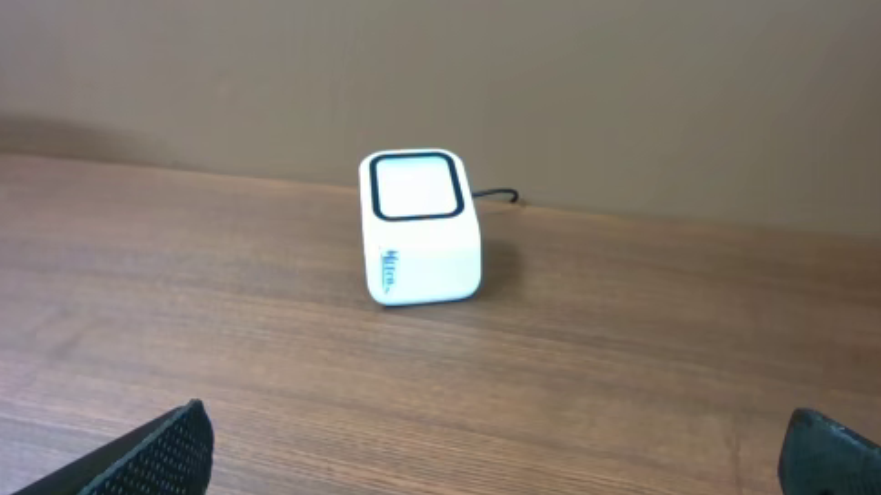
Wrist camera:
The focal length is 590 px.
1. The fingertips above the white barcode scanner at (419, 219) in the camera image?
No.
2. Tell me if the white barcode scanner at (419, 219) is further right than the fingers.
no
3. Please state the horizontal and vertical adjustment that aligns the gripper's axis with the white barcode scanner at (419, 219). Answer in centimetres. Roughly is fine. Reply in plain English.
In the gripper frame, pointing the fingers straight at the white barcode scanner at (419, 219) calls for a shift of 6 centimetres to the left and 12 centimetres down.
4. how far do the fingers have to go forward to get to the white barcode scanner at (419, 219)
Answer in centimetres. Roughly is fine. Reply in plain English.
The forward offset of the white barcode scanner at (419, 219) from the gripper's fingertips along the tool axis is 35 centimetres.
